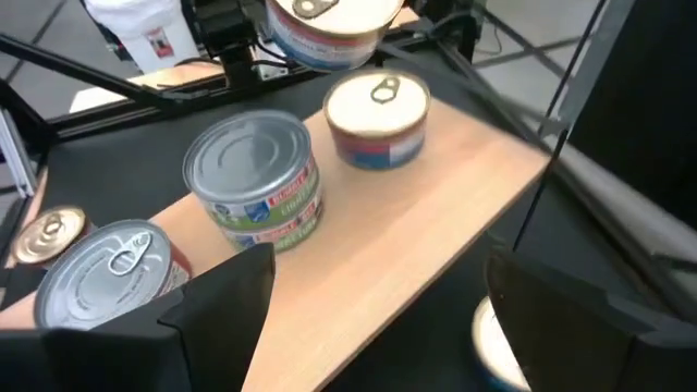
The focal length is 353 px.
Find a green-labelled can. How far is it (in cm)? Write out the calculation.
Pixel: (255, 179)
Endpoints: (188, 188), (311, 156)
Size in pixels = sqrt((311 - 188)^2 + (188 - 156)^2) = 127 px
True size: about 7.8 cm
Depth = focal length * true size / size in pixels = 353 * 7.8 / 127 = 21.7 cm
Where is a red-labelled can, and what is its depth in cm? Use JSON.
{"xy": [110, 273], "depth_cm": 22.6}
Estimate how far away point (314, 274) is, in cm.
24.0
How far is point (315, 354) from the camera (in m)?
0.207
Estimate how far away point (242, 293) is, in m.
0.080
